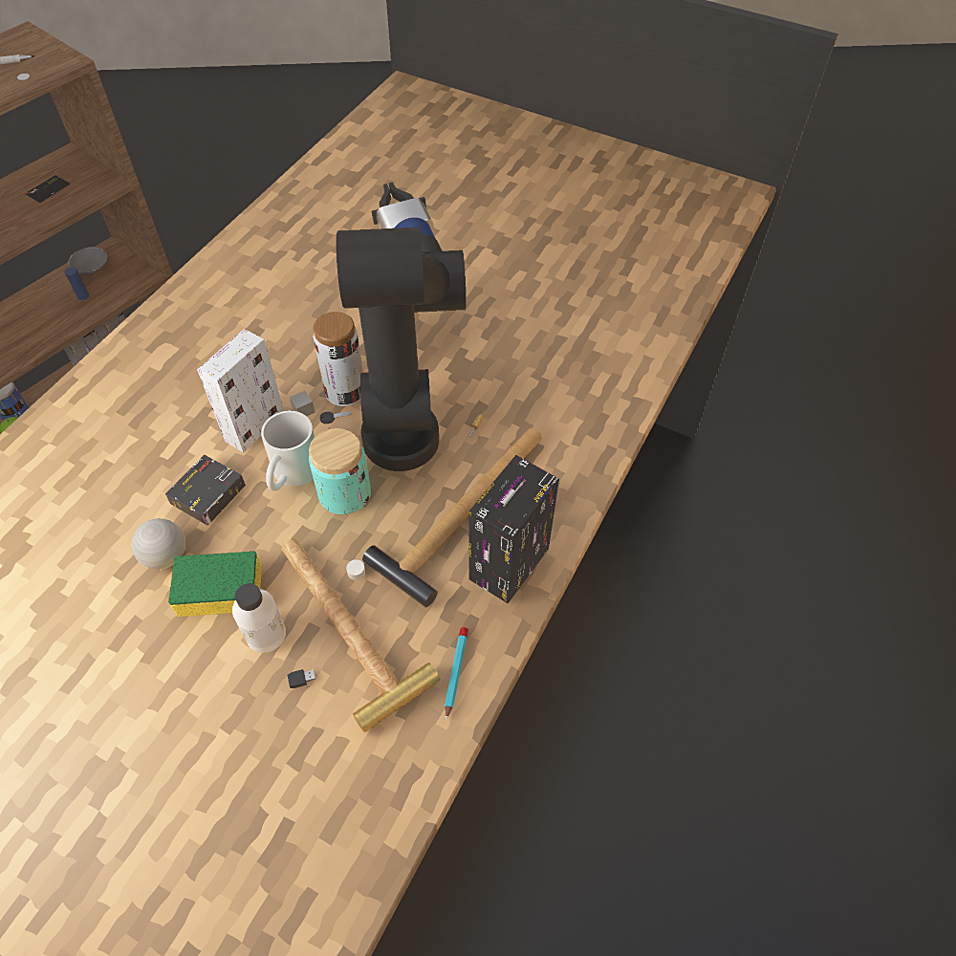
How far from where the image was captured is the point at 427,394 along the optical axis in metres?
1.161

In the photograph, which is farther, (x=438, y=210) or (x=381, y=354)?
(x=438, y=210)

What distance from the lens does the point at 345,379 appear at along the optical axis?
1.261 m

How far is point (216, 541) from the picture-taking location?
1.177 meters

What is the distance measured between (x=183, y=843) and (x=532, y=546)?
1.737ft

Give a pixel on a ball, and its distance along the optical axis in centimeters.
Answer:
(158, 543), 110.3 centimeters

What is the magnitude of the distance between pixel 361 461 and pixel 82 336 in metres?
1.390

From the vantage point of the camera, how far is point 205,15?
124.02 inches

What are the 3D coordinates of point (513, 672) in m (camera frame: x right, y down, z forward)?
(0.045, 0.245, 1.071)

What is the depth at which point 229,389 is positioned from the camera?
1165mm

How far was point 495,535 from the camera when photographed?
1.009 m

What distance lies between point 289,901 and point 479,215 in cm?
117.4

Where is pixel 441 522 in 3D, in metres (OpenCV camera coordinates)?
(-0.051, 0.061, 1.169)

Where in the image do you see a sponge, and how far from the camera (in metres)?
(211, 581), 1.095 metres

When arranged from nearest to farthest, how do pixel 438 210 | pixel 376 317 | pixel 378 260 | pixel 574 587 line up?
pixel 378 260 → pixel 376 317 → pixel 438 210 → pixel 574 587

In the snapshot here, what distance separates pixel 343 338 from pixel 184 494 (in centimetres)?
31.2

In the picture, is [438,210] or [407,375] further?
[438,210]

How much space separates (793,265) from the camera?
105.44 inches

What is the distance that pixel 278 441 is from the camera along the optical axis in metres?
1.236
